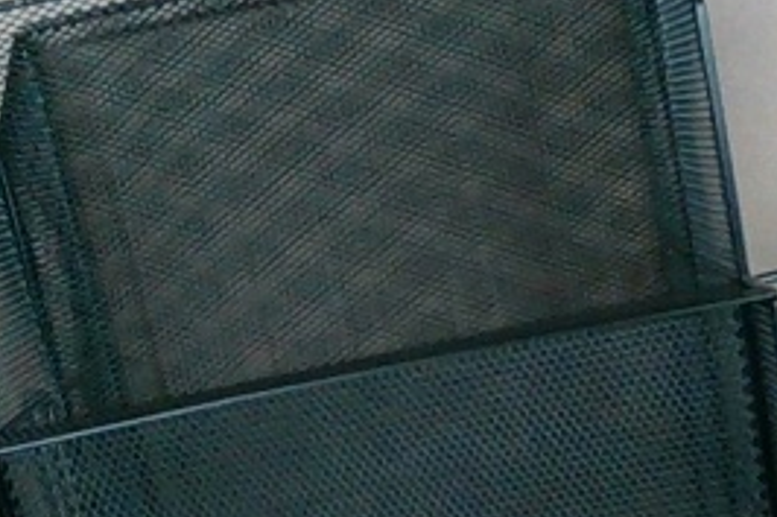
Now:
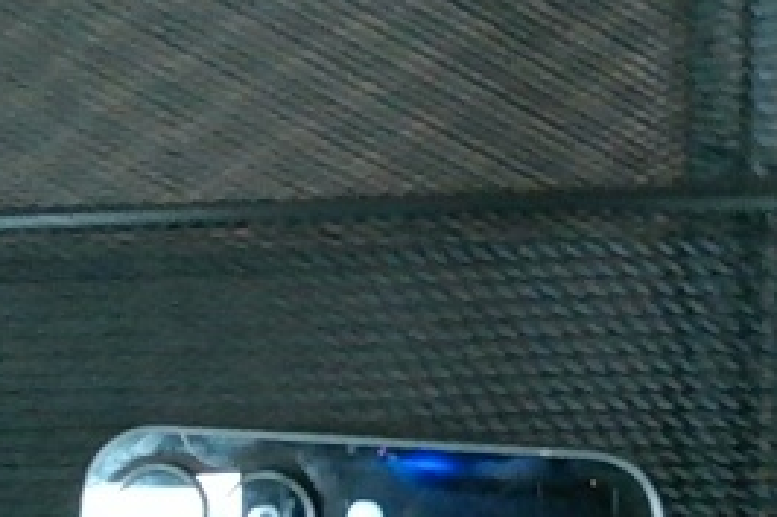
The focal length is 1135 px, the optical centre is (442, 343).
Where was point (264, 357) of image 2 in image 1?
[425, 432]
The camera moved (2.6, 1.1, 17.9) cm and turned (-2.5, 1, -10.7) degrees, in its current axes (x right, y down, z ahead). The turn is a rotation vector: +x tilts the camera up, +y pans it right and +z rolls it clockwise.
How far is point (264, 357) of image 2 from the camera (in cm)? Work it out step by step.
In image 1: (425, 432)
Lens distortion: small
Without the rotation = (425, 432) rotated by (2.5, -1, 10.7) degrees = (394, 376)
Parallax in x = 394 − 264 = 130 px
Pixels from centre = 394 − 442 = -48 px
Depth = (focal length × move right − pixels from centre × move ahead) / parallax = (1135 × 2.6 − (-48) × 17.9) / 130 = (2951 − (-859.2)) / 130 = 3810.2 / 130 = 29.3 cm
